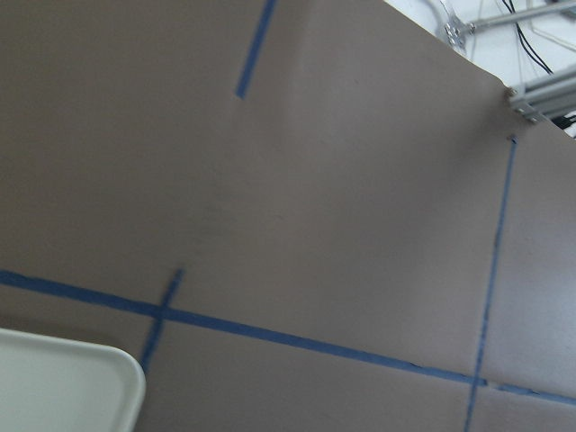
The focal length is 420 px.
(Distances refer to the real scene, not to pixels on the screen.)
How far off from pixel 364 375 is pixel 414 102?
0.311 meters

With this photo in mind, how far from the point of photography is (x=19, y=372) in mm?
287

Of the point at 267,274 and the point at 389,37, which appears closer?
the point at 267,274

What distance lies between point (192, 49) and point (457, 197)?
345 mm

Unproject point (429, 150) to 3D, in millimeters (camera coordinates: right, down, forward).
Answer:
(167, -80, 495)

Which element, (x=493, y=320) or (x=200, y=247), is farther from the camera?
(x=493, y=320)

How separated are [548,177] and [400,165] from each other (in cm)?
27.9

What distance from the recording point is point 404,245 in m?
0.463

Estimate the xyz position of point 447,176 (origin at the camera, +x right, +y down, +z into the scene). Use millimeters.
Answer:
(192, -50, 505)

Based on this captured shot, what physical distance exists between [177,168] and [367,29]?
10.79 inches

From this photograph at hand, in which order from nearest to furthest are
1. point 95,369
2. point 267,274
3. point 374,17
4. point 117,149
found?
1. point 95,369
2. point 117,149
3. point 267,274
4. point 374,17

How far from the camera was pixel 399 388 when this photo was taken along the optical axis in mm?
441

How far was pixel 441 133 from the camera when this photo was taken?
0.507 m

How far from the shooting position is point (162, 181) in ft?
1.139

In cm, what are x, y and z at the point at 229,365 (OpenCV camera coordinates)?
(-5.1, 12.6, 35.8)

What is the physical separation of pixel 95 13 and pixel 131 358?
0.274 metres

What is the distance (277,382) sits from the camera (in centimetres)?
37.8

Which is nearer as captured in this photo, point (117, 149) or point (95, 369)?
point (95, 369)

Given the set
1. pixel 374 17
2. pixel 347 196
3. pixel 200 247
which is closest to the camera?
pixel 200 247

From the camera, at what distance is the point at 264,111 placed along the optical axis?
0.398 m

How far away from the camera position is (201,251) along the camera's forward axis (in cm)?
35.6

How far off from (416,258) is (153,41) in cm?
34.3

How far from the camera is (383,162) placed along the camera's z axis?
461 millimetres
